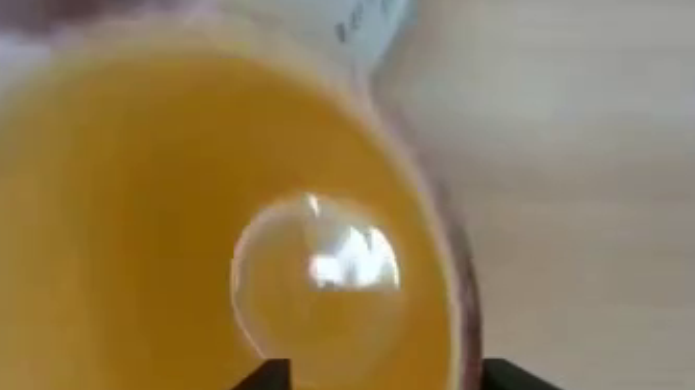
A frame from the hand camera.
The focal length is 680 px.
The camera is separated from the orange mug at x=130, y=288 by 12.0 centimeters.
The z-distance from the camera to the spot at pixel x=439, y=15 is 18.1 centimeters.
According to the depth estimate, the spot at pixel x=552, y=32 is 17.4 centimeters from the camera.
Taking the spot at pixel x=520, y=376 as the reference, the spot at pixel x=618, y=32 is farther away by 7.5 centimeters.
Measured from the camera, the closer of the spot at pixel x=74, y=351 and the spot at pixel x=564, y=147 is the spot at pixel x=74, y=351.
